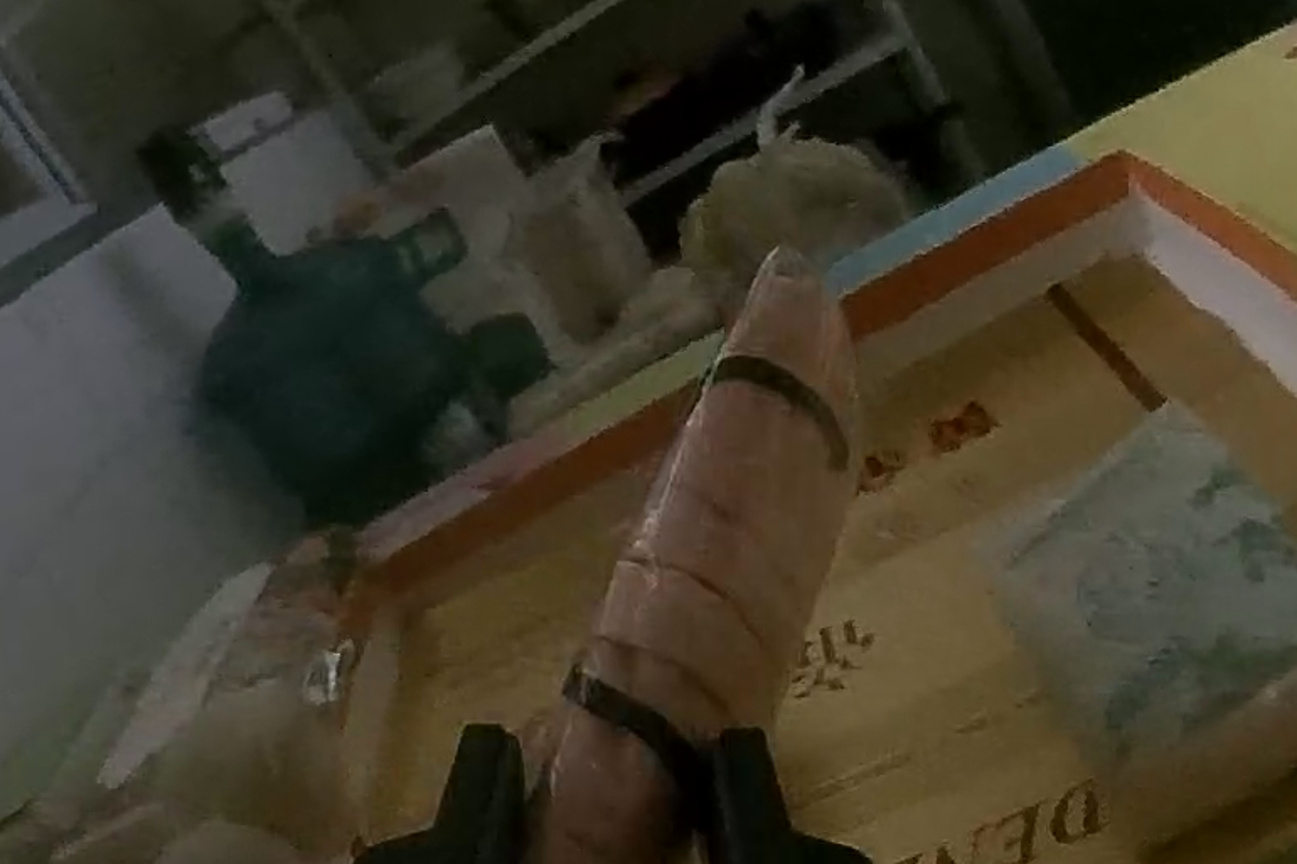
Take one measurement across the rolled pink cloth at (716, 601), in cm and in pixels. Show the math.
Real size ≈ 2.6 cm
Edge pixels: (618, 555), (802, 642)
Size in the image = √((802 - 618)² + (642 - 555)²) = 204 px
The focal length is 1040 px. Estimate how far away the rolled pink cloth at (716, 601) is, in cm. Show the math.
Depth = focal length · real size / size in the image = 1040 · 2.6 / 204 = 13.3 cm
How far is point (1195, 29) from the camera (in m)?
1.547
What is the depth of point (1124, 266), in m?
0.285
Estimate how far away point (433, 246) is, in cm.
135.5
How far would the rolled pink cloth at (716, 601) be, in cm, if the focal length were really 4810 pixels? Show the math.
Depth = focal length · real size / size in the image = 4810 · 2.6 / 204 = 61.3 cm
